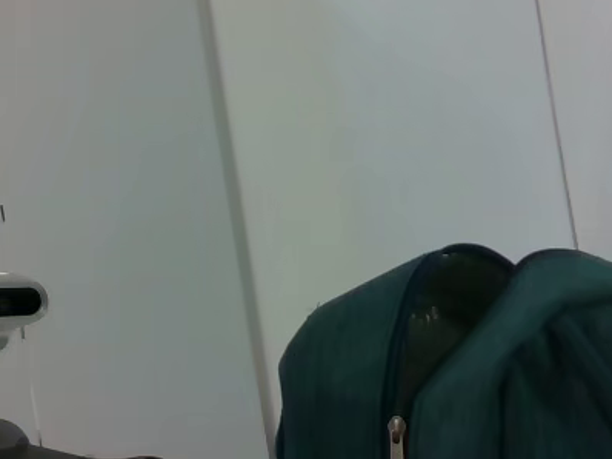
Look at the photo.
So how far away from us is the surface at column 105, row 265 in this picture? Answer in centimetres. 141.4 centimetres
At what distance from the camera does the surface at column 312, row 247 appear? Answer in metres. 1.158 metres
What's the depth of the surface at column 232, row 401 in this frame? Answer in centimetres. 142.4 centimetres
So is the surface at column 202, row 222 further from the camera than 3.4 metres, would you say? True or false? False
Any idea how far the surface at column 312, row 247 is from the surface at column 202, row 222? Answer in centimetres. 33.5 centimetres
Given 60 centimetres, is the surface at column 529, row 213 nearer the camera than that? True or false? False
